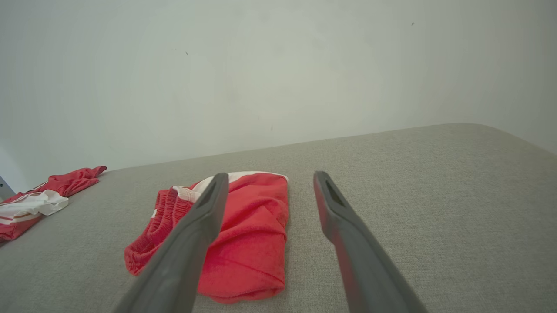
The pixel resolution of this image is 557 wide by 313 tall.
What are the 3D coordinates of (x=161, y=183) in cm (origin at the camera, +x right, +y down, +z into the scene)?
(-23.2, 2.1, 41.7)

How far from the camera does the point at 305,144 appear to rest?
46.6 centimetres

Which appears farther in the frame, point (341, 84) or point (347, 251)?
point (341, 84)

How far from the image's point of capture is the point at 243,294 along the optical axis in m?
0.181

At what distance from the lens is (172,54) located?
0.582 m

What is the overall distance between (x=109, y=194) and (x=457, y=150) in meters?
0.648

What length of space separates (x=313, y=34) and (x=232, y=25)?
0.680 ft

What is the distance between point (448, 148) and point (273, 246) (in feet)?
1.115

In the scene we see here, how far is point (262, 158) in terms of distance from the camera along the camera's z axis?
0.432m

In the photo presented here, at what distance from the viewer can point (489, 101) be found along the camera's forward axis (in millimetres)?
533

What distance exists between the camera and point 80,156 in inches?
30.83

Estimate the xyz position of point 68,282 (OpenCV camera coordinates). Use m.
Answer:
(-0.261, 0.137, 0.249)

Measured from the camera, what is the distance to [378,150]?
0.374 m

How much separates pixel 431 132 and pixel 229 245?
0.436m

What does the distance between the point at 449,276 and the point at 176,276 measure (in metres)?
0.212

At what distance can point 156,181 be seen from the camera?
0.427m

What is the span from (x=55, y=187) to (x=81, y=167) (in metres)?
0.439

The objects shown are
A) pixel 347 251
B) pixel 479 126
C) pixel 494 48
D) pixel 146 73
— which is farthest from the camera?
pixel 146 73

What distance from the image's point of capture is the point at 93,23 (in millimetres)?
572

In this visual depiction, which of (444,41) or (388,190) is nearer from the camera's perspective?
(388,190)

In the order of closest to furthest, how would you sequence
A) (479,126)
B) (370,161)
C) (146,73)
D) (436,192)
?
(436,192)
(370,161)
(479,126)
(146,73)

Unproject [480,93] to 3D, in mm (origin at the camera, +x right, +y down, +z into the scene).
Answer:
(523, -205, 527)

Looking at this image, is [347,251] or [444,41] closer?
[347,251]
